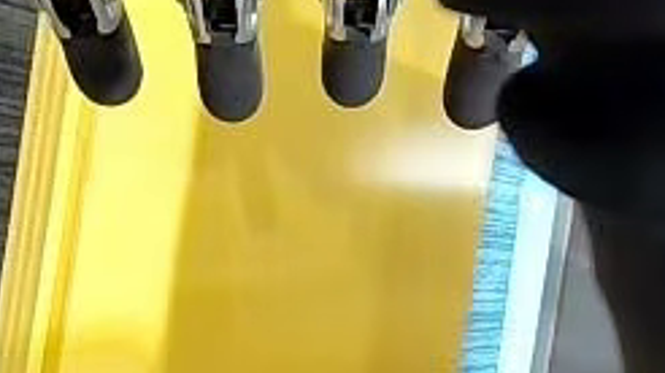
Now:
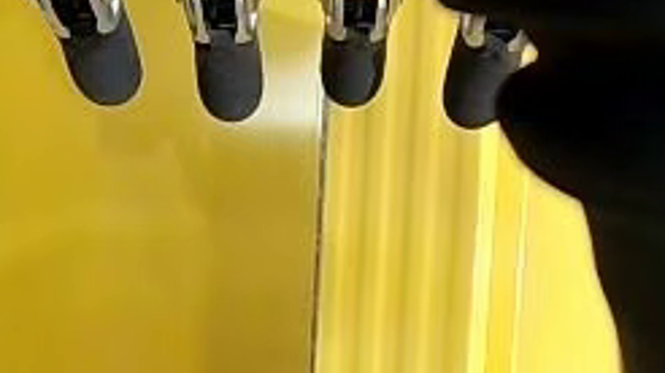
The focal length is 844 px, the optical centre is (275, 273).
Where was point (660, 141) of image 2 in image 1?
on the gripper
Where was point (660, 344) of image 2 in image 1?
on the gripper
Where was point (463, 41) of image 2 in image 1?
on the gripper
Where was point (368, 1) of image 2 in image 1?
on the gripper
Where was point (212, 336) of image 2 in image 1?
out of view
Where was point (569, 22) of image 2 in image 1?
on the gripper
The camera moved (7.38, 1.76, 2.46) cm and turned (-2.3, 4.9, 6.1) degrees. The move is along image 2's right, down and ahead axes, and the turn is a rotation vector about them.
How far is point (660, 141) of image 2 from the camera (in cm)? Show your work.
Same point in image 1: it moves with the camera, so can't triangulate
Depth by eye ≈ 5.4 cm
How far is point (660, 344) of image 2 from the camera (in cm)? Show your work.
Same point in image 1: it moves with the camera, so can't triangulate
Depth by eye ≈ 6.2 cm
